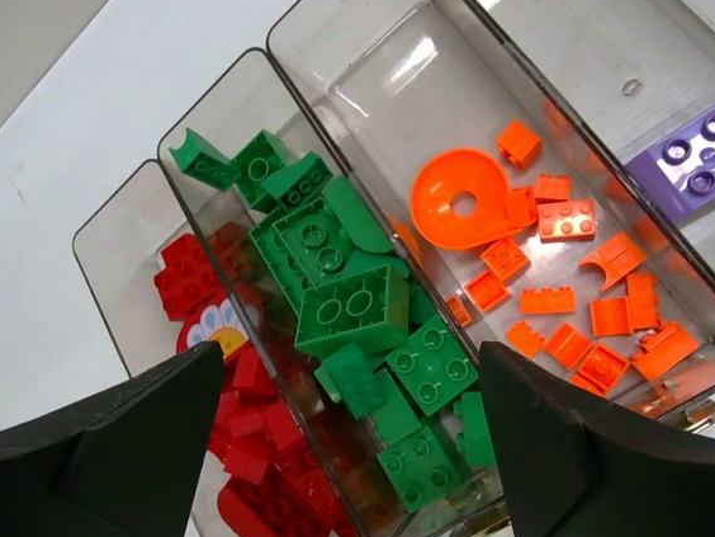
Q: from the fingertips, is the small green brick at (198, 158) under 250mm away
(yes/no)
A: Yes.
